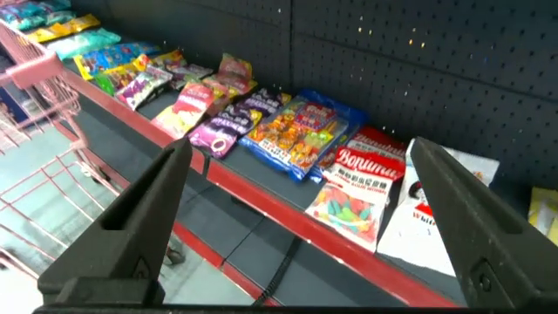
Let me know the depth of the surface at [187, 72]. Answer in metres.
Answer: Approximately 0.847 metres.
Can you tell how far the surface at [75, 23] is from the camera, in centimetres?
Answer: Approximately 111.2 centimetres.
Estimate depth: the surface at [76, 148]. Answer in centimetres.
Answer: Approximately 98.6 centimetres.
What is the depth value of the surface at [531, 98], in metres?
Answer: Approximately 0.466 metres.
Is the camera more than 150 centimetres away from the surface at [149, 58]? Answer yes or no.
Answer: No.
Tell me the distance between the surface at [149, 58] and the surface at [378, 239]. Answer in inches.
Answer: Approximately 34.8 inches.
